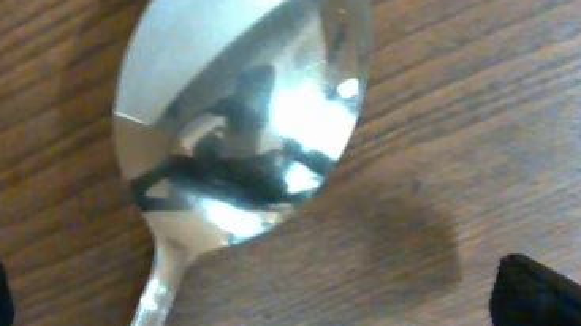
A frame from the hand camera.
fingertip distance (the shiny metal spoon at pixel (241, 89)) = 1.4 inches.
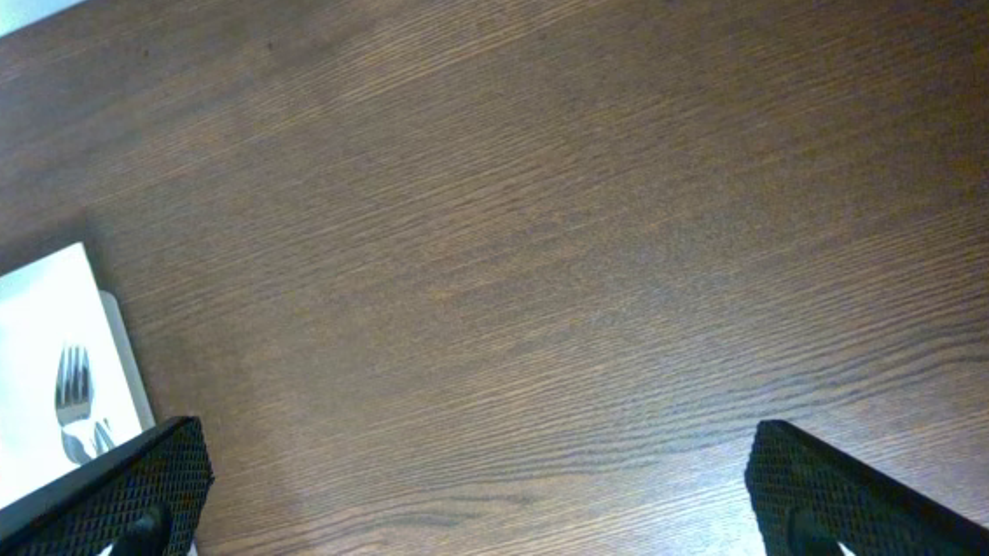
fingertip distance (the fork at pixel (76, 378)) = 14.7 inches.
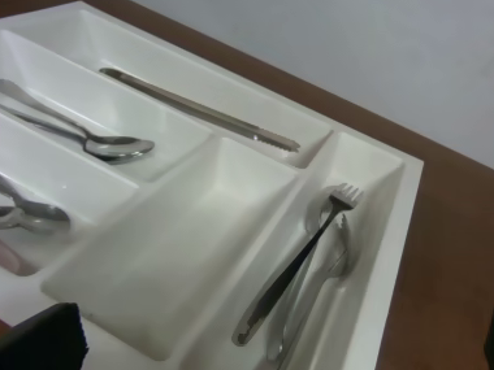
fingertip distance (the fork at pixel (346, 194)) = 12.6 inches.
